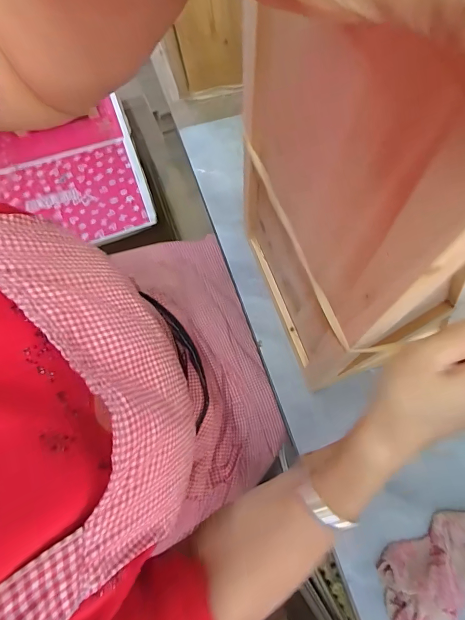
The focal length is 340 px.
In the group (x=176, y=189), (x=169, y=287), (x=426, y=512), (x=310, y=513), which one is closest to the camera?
(x=310, y=513)

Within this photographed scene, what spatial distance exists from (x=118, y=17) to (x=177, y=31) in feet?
1.428

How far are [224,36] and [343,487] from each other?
622mm

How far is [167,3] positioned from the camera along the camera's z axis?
0.154 m

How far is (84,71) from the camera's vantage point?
0.700 feet

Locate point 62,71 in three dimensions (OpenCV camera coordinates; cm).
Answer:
(-9.5, -14.1, 21.3)

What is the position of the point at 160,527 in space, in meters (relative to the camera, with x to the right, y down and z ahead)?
(-0.043, 0.146, 0.259)

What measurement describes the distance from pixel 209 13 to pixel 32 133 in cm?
68.2

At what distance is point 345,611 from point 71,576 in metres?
0.754

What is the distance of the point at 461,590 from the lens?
345mm

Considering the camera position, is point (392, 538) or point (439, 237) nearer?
point (439, 237)

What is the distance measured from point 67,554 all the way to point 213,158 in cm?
54.4

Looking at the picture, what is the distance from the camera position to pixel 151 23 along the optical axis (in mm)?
171

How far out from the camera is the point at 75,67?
210 millimetres

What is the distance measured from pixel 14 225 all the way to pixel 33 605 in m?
0.205

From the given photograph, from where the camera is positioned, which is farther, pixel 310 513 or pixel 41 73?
pixel 310 513

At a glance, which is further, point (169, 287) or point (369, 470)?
point (169, 287)

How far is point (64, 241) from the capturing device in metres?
0.278

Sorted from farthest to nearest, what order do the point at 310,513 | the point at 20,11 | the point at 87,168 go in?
the point at 87,168 → the point at 310,513 → the point at 20,11

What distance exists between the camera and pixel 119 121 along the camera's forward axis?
0.949 m

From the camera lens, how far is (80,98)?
243mm

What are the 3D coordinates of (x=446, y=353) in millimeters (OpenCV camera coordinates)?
(137, 27, 197)

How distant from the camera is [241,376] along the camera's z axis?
0.567m
